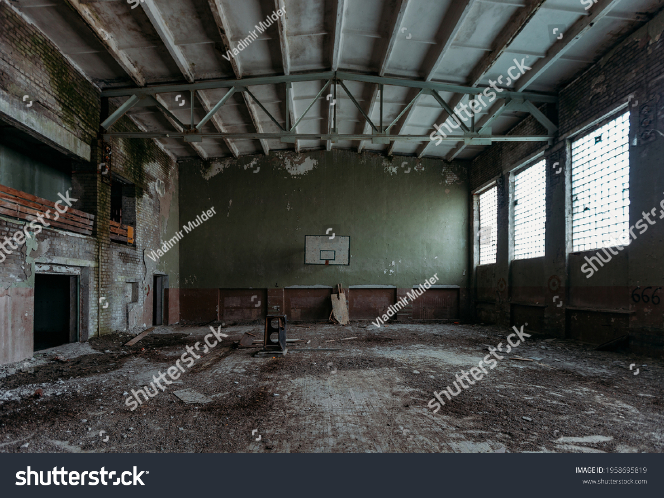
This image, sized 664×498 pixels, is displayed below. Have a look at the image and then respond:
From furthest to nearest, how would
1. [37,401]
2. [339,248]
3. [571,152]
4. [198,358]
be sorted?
1. [339,248]
2. [571,152]
3. [198,358]
4. [37,401]

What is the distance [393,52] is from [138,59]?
521cm

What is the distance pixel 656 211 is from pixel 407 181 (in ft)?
24.3

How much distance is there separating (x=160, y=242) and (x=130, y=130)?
136 inches

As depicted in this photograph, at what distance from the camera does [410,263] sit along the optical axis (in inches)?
479

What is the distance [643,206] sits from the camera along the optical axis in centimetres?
590

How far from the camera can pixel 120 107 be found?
7.54 metres

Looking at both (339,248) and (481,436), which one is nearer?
(481,436)

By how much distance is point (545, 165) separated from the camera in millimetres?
8528

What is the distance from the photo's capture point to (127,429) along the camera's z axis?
3.16 metres

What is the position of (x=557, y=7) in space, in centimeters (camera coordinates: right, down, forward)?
(370, -395, 574)

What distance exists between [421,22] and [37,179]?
28.2 feet

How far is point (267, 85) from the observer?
8291 mm

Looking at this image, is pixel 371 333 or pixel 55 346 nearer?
pixel 55 346

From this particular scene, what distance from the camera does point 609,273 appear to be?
6614mm

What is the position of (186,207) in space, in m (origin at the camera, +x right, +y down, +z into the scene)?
(-5.05, -1.43, 12.11)

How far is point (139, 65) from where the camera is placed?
7.27 meters

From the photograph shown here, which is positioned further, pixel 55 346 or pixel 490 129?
pixel 490 129

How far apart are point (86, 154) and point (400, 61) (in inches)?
276

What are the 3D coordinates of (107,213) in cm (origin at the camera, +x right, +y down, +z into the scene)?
(-509, -80, 791)

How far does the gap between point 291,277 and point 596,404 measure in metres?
9.26

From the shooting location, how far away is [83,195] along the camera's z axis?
750cm

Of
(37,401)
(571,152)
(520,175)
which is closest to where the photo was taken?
(37,401)
